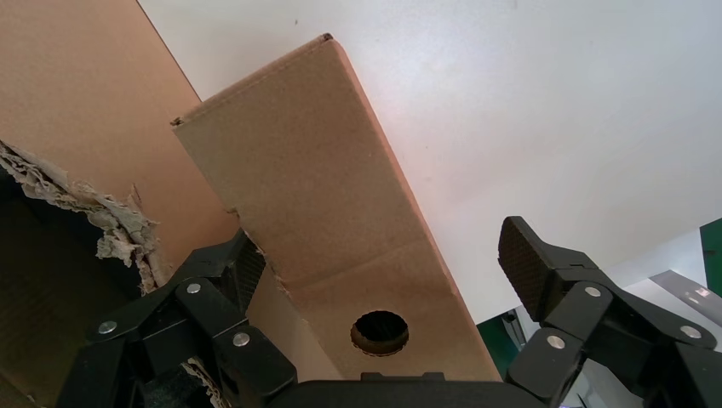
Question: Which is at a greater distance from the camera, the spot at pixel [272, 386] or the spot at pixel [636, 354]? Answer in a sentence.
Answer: When the spot at pixel [272, 386] and the spot at pixel [636, 354] are compared by camera distance, the farther is the spot at pixel [636, 354].

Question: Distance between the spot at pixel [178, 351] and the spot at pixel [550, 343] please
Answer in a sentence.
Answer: Between the spot at pixel [178, 351] and the spot at pixel [550, 343], the distance is 96mm.

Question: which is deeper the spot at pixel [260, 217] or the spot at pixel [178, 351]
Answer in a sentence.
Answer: Seen from the camera, of the spot at pixel [260, 217] and the spot at pixel [178, 351] the further one is the spot at pixel [260, 217].

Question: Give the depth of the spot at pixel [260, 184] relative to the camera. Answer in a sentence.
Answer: The spot at pixel [260, 184] appears at a camera distance of 119mm.

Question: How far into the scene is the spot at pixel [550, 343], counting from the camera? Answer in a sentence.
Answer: The spot at pixel [550, 343] has a depth from the camera of 83mm.

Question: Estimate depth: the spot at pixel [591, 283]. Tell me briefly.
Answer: The spot at pixel [591, 283] is at a depth of 107mm.

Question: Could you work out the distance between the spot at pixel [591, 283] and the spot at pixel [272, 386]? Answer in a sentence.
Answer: The distance of the spot at pixel [591, 283] from the spot at pixel [272, 386] is about 92mm.

